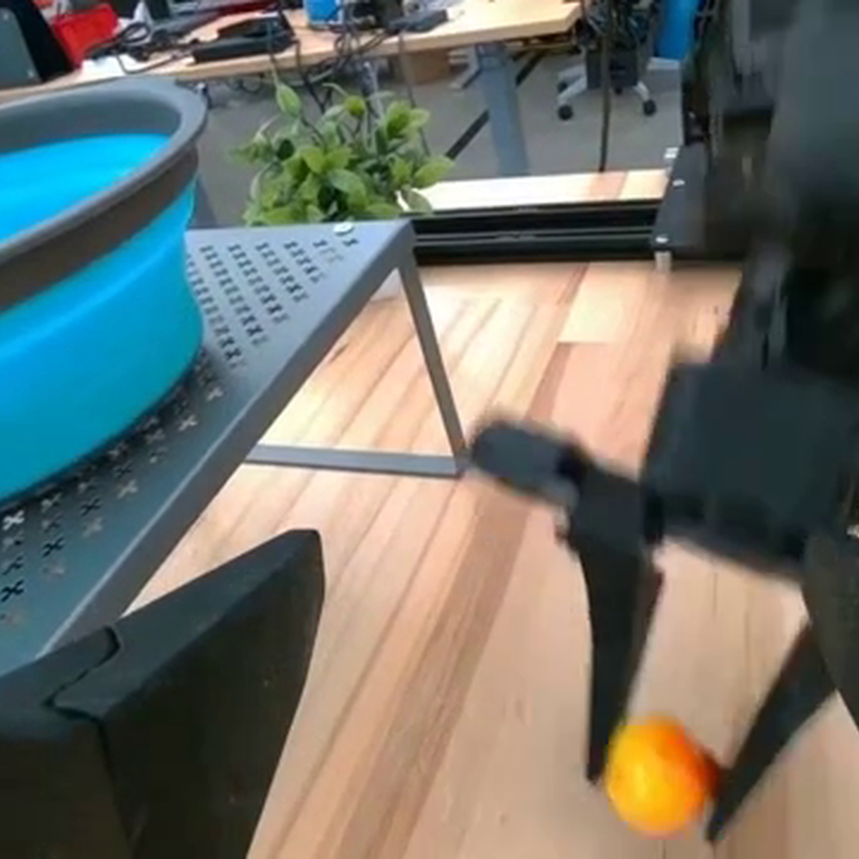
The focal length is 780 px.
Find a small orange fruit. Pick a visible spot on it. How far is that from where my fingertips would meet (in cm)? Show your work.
Where the fingertips would meet: at (572, 572), depth: about 11.0 cm
Small orange fruit: at (662, 771), depth: about 22.9 cm
Ahead = object depth - fingertip depth = 22.9 - 11.0 = 11.9 cm
Right of the fingertips: about 3.8 cm
Down from the fingertips: about 8.1 cm
Straight-line distance = sqrt(ahead^2 + right^2 + down^2) = sqrt(11.9^2 + 3.8^2 + 8.1^2) = 14.9 cm
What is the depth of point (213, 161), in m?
3.338
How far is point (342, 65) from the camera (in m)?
1.819
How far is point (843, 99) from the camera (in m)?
0.163
